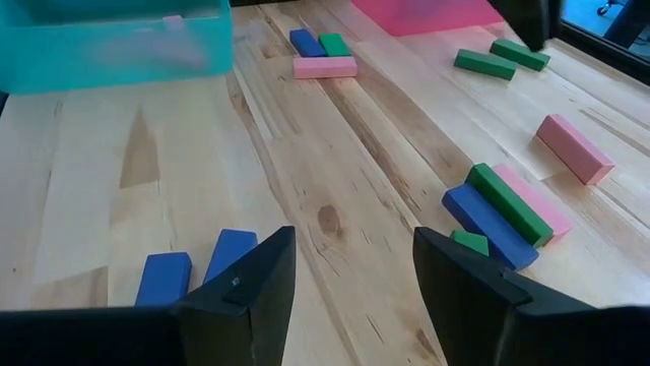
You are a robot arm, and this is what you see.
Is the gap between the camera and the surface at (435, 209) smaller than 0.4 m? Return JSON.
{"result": true}
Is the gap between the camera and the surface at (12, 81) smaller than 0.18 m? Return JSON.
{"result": false}
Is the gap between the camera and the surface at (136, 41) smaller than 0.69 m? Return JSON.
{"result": true}
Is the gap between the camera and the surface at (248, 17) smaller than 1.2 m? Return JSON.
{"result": true}
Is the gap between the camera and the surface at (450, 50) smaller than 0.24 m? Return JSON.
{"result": false}
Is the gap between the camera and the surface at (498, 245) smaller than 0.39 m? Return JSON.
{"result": true}
